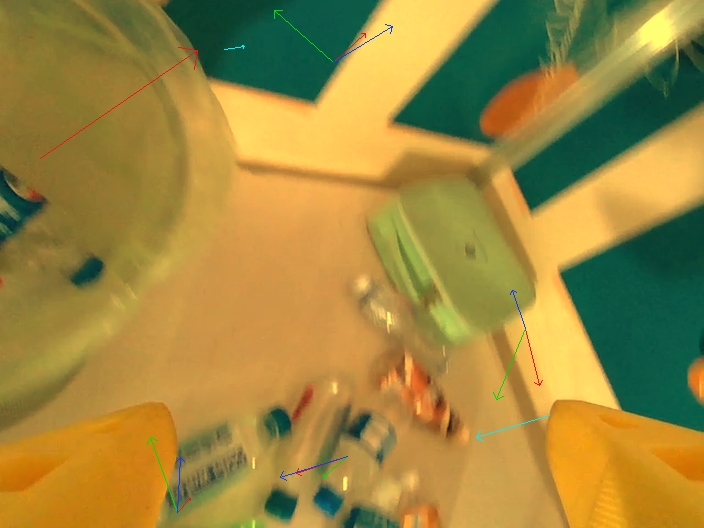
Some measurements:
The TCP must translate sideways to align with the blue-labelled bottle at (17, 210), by 26.5 centimetres left.
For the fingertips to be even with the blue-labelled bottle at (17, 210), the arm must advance 24.7 centimetres.
